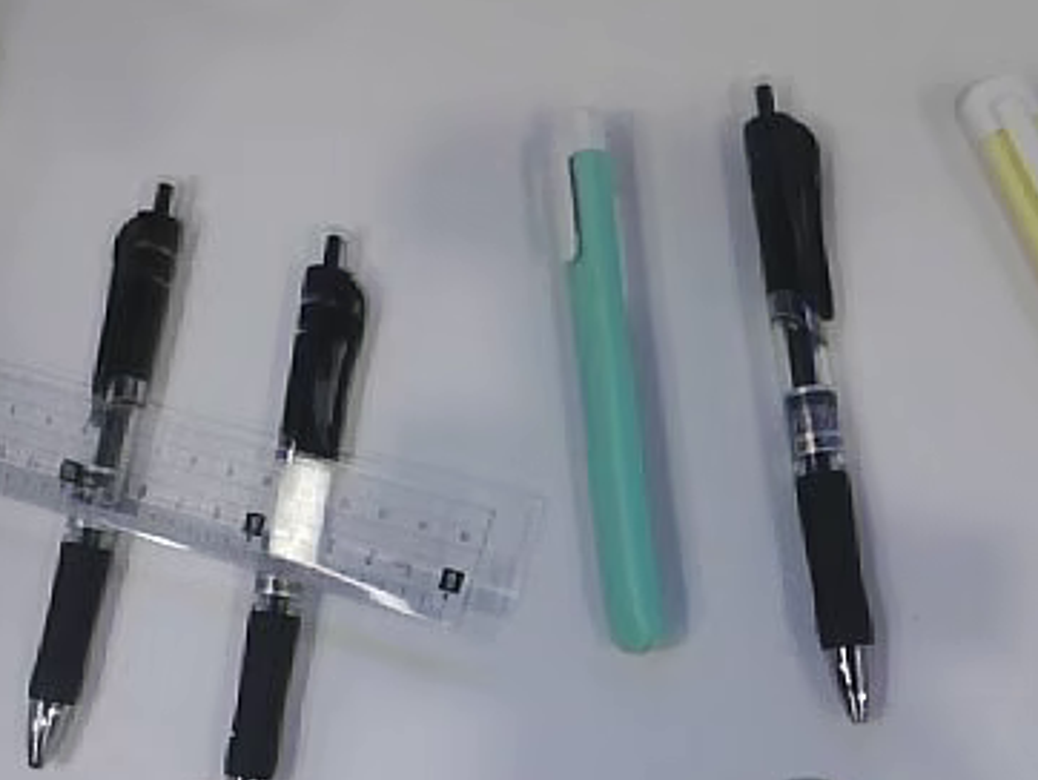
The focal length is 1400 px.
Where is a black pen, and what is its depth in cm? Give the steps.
Location: (778, 144)
Edge pixels: (773, 93), (865, 718)
Size in pixels = √((865 − 773)² + (718 − 93)²) = 632 px
Real size ≈ 14.7 cm
Distance from the camera = focal length × real size / size in pixels = 1400 × 14.7 / 632 = 32.6 cm
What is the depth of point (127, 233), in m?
0.353
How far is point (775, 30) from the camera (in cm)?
33.5
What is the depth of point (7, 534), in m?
0.355
